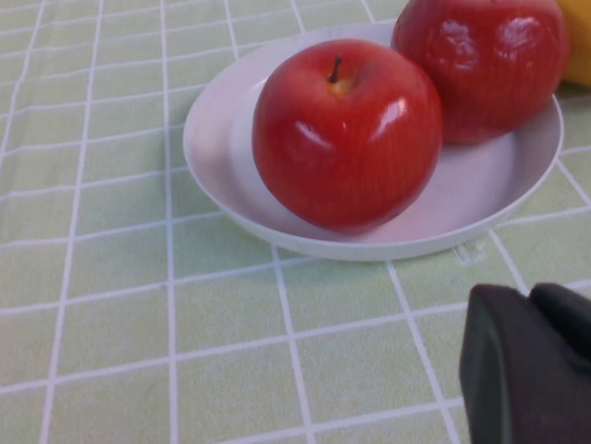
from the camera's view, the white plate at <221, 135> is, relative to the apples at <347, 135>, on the left.
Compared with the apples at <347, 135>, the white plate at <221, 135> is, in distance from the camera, farther.
